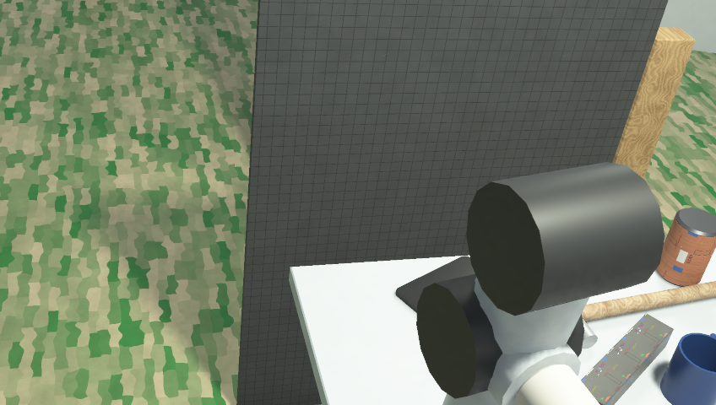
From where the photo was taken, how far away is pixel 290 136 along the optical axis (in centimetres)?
156.6

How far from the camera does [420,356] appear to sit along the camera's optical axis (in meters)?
1.176

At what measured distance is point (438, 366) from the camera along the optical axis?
76.2 centimetres

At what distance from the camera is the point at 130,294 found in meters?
2.257

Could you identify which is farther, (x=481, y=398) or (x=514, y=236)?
(x=481, y=398)

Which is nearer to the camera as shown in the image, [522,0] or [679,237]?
[679,237]

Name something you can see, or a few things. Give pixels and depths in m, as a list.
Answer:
- mug (688, 376): 1.123 m

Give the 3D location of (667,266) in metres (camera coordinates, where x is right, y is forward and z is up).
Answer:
(0.496, 1.367, -0.102)

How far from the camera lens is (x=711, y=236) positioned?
131.1cm

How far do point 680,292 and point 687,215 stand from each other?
12.2 cm

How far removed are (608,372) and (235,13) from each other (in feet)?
9.843

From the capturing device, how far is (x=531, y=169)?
1752 millimetres

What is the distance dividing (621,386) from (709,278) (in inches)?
15.05

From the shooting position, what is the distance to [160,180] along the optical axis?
269.6 centimetres

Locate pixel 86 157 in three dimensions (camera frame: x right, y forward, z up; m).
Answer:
(-0.875, 2.750, 0.146)

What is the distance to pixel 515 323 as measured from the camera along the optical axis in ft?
2.245

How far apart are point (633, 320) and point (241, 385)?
957mm
